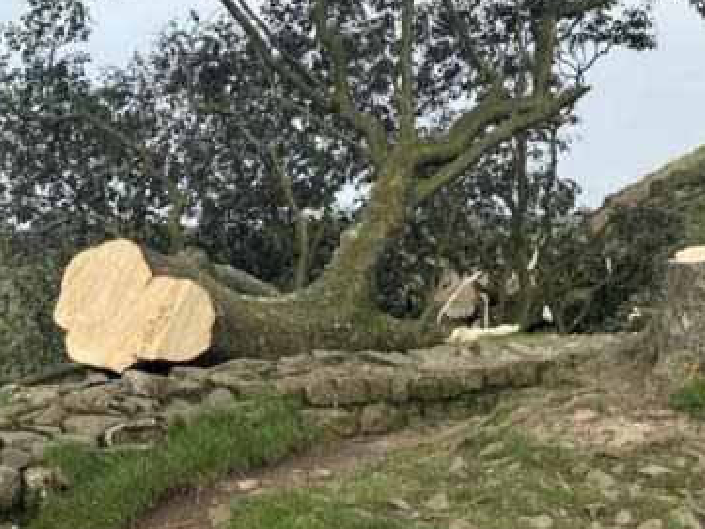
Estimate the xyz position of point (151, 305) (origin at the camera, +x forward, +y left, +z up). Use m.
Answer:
(10.90, 2.10, -0.42)

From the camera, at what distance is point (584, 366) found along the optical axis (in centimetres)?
1059

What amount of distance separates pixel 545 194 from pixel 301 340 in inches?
429

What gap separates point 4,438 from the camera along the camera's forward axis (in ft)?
26.6

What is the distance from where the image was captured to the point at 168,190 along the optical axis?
18134mm

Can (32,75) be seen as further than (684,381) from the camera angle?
Yes

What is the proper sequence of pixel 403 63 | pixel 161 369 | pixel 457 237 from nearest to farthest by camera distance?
1. pixel 161 369
2. pixel 403 63
3. pixel 457 237

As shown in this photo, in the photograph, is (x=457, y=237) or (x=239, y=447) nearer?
(x=239, y=447)

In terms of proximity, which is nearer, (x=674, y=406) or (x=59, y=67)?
(x=674, y=406)

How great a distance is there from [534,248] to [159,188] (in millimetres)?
8087

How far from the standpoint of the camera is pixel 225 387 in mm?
9718

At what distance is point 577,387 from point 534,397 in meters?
0.48

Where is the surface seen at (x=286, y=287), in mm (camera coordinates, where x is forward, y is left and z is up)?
(20474, 1313, -462)

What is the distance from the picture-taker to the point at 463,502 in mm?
7107

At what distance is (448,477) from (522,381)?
11.1 ft

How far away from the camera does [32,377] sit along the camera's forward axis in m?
13.1

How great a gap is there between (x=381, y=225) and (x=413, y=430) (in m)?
5.07

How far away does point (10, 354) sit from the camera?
17.2 metres

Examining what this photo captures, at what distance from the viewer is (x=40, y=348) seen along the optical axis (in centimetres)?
1734

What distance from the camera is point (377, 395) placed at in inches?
402

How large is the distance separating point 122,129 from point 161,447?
12.1 metres

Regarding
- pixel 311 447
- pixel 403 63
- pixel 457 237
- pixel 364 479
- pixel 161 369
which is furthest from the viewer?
pixel 457 237

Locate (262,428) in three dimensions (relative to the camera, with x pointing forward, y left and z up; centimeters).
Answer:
(888, 76, -141)
